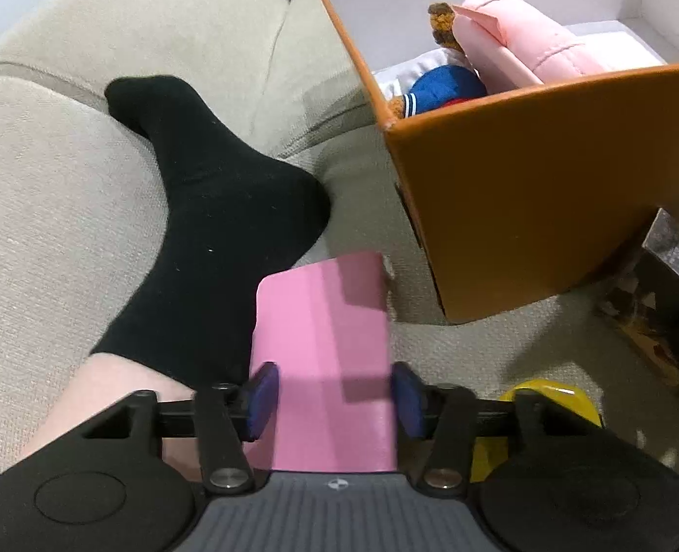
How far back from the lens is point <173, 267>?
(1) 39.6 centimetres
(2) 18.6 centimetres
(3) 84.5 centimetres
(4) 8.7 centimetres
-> 2
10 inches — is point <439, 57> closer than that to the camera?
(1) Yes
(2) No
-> 1
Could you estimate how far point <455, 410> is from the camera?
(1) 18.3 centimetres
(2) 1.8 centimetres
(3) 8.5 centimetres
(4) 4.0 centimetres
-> 3
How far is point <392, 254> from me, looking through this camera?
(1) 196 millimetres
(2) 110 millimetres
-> 1
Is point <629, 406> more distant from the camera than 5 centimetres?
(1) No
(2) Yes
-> 2
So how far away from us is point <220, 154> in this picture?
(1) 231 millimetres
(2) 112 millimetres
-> 1
